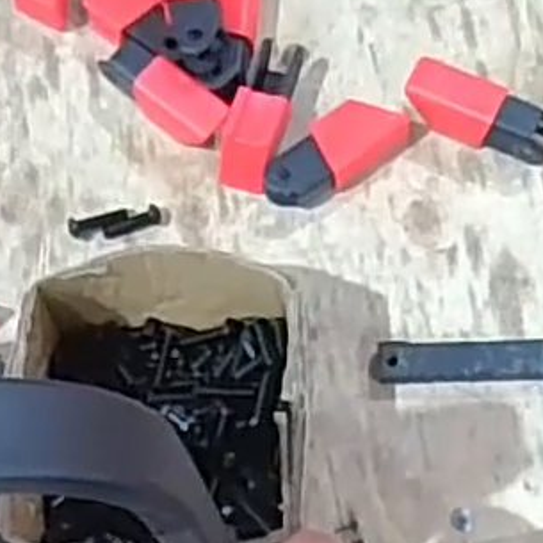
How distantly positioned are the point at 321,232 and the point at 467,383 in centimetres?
12.0

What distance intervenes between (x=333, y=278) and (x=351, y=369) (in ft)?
0.178

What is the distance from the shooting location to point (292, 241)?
0.662 m

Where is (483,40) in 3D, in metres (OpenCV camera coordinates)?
(0.129, -0.140, 0.711)

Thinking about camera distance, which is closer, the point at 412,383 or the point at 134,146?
the point at 412,383

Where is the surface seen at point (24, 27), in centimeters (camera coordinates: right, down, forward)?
(-15.3, -15.0, 73.2)

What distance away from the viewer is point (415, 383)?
0.627 meters

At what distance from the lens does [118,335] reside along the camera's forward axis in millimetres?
634

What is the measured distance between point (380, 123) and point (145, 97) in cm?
13.5

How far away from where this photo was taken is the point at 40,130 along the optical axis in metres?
0.704

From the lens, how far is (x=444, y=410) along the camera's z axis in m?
0.620

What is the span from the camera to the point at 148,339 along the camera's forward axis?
0.628m

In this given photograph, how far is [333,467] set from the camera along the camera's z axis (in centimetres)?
61.1

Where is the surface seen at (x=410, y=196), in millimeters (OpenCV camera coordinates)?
(80, -43, 671)

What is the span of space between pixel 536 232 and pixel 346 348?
12.9 cm

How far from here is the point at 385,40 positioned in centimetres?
71.5

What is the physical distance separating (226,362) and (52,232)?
0.455ft

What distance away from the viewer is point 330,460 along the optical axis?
61.3cm

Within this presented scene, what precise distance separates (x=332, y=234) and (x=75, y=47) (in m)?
0.202
